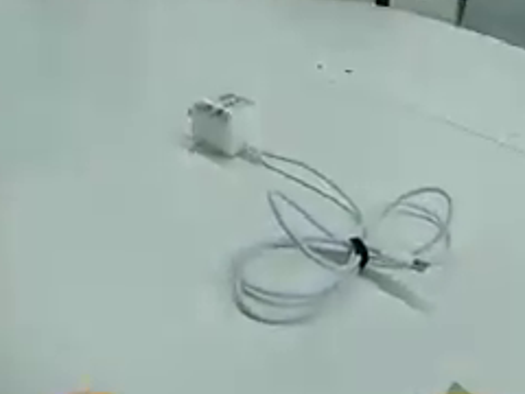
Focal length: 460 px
estimated width of the white charger adapter @ (228, 119) = 5.1 centimetres
range to the white charger adapter @ (228, 119) = 31.7 centimetres
